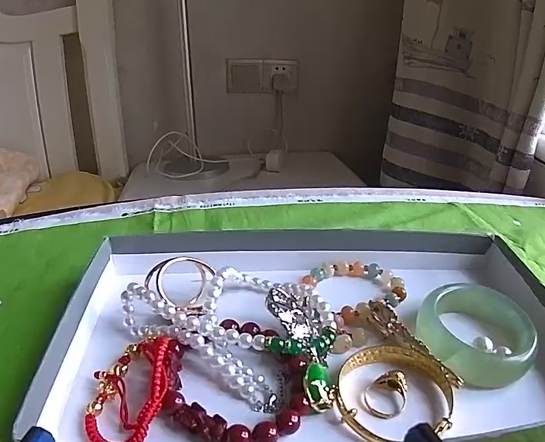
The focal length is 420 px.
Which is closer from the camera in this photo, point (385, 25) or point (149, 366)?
point (149, 366)

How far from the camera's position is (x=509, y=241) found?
355 millimetres

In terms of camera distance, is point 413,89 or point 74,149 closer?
point 413,89

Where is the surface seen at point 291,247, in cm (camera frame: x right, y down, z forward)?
(1.3, 1.8, 28.6)

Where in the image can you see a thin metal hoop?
(178,281)

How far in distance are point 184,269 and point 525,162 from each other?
1.808 ft

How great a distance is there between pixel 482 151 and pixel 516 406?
0.661 meters

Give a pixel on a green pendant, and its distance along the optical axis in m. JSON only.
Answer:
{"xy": [317, 383], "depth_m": 0.177}

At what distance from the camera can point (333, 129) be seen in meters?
1.083

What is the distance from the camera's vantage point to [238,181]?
2.841 ft

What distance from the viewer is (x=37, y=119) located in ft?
2.936

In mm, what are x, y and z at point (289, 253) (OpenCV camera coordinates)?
(12, 22, 286)

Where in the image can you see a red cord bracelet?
(131, 396)

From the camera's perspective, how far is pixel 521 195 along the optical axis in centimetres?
58.9

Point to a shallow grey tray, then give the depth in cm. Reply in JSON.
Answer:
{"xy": [70, 336], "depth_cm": 19.1}

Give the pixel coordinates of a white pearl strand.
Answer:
[198,336]

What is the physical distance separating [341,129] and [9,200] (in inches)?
32.12

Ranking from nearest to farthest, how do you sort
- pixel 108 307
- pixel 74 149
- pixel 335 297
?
pixel 108 307
pixel 335 297
pixel 74 149

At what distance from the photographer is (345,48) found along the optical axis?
99.8 cm

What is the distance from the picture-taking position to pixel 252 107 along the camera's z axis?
40.33 inches

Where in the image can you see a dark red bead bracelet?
(232, 417)

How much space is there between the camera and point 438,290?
0.782ft

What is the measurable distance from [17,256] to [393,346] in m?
0.303
